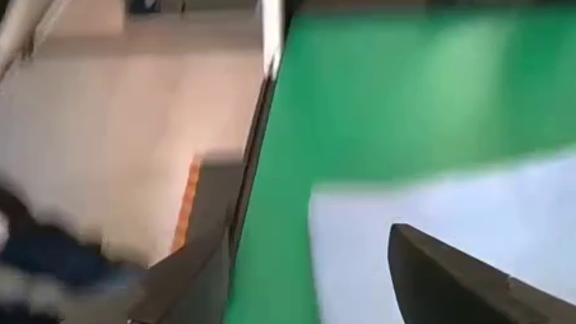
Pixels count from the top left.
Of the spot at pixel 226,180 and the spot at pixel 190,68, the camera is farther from the spot at pixel 190,68.
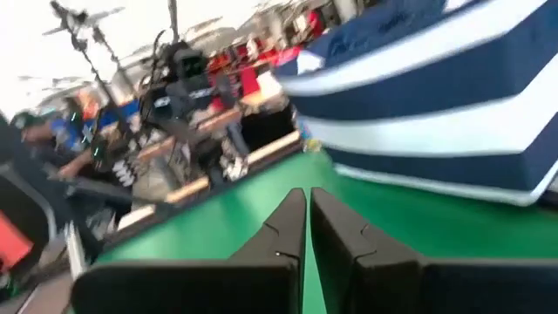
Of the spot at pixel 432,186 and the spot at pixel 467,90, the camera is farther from the spot at pixel 432,186.
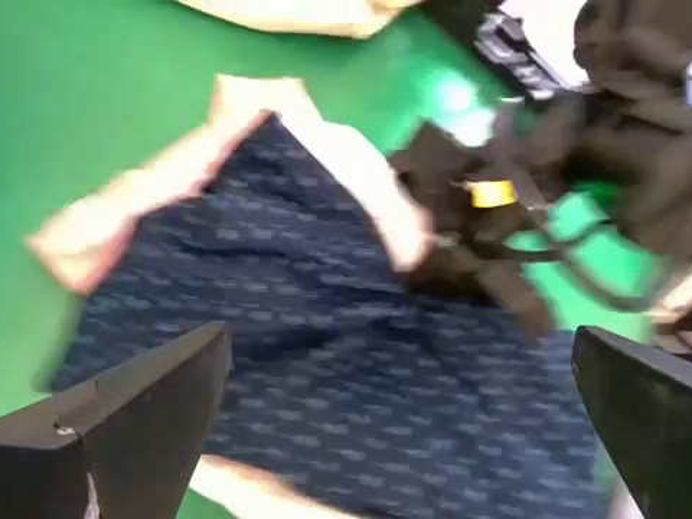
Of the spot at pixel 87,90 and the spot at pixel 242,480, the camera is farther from the spot at pixel 87,90.
